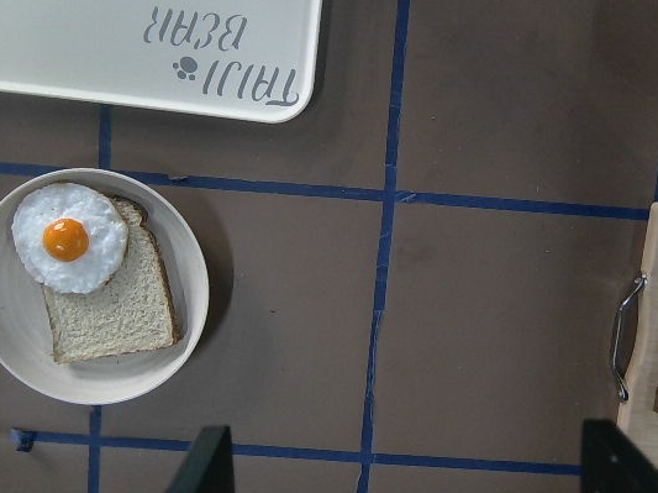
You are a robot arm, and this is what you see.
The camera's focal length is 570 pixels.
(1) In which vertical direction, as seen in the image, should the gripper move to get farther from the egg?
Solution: down
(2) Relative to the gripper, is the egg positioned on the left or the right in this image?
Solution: left
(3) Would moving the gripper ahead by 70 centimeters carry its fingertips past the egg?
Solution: Yes
